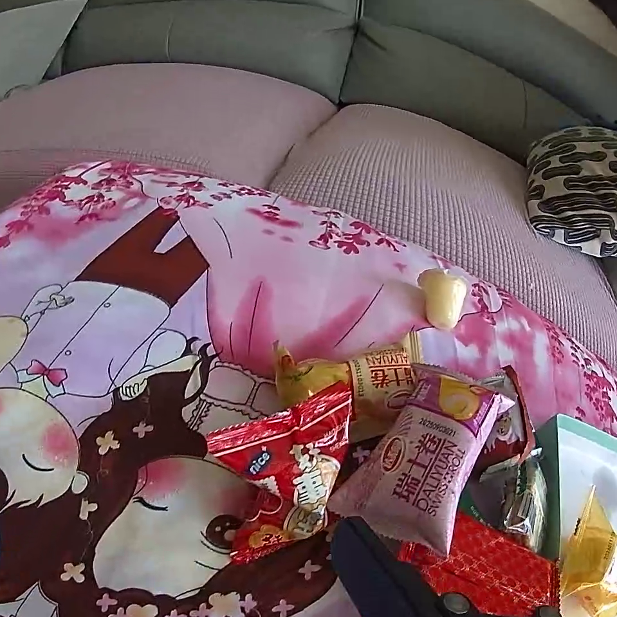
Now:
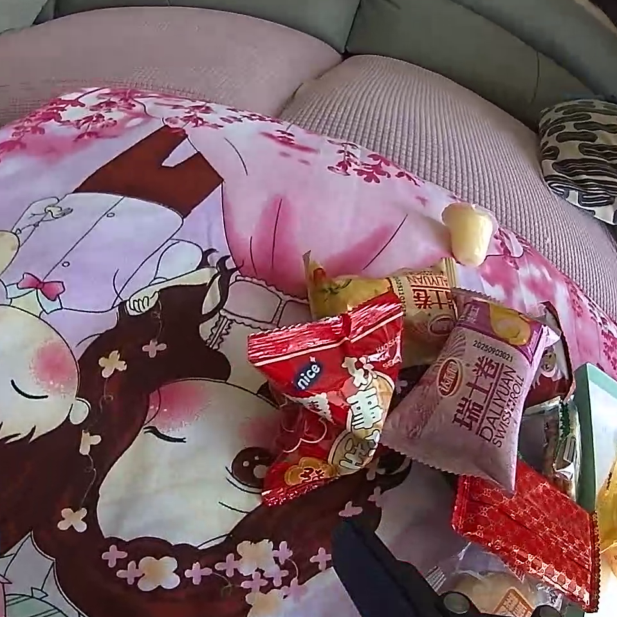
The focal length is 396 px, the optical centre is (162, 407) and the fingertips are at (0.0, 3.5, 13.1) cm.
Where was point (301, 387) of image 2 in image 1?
[252, 472]
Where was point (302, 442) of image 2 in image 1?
[261, 513]
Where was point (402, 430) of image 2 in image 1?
[349, 501]
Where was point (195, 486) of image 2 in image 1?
[174, 546]
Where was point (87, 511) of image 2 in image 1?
[85, 566]
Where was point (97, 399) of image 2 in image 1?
[95, 472]
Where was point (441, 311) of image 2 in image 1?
[398, 388]
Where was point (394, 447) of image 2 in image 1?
[344, 515]
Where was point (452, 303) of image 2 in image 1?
[410, 378]
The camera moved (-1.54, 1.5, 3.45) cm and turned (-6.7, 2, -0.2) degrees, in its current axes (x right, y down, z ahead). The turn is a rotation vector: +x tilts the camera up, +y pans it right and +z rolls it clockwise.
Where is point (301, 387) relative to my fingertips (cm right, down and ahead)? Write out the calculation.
In image 1: (252, 472)
Lens distortion: small
Without the rotation = (252, 472) rotated by (6.7, -2, 0.2) degrees = (236, 425)
Disparity in x = 236 - 301 = -65 px
Pixels from centre = 236 - 162 = 74 px
Depth = (focal length * move right - pixels from centre * move ahead) / disparity = (396 * (-1.54) - 74 * 3.45) / (-65) = (-609.84 - 255.3) / (-65) = -865.14 / (-65) = 13.3 cm
Right of the camera: about 4.9 cm
Down from the camera: about -0.7 cm
Offset = (right, down, depth) - fingertips = (4.9, -0.7, 13.3) - (0.0, 3.5, 13.1) = (4.9, -4.2, 0.2) cm
Between the fingers? no
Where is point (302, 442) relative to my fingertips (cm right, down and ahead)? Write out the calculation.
In image 1: (261, 513)
Lens distortion: small
Without the rotation = (261, 513) rotated by (6.7, -2, 0.2) degrees = (244, 464)
Disparity in x = 244 - 302 = -58 px
Pixels from centre = 244 - 162 = 82 px
Depth = (focal length * move right - pixels from centre * move ahead) / disparity = (396 * (-1.54) - 82 * 3.45) / (-58) = (-609.84 - 282.9) / (-58) = -892.74 / (-58) = 15.4 cm
Right of the camera: about 5.7 cm
Down from the camera: about 1.5 cm
Offset = (right, down, depth) - fingertips = (5.7, 1.5, 15.4) - (0.0, 3.5, 13.1) = (5.7, -2.0, 2.3) cm
Between the fingers? no
